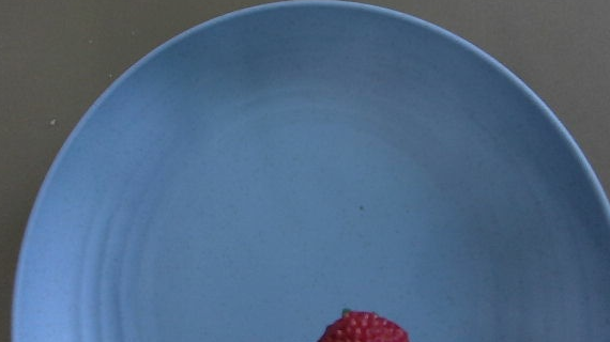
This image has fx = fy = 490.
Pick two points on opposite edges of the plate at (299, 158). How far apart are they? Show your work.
Real size ≈ 21.0 cm
Edge pixels: (45, 180), (597, 180)
Apparent size = 597 - 45 = 552 px
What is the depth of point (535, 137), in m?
0.178
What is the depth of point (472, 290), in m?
0.186
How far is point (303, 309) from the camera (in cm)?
19.6
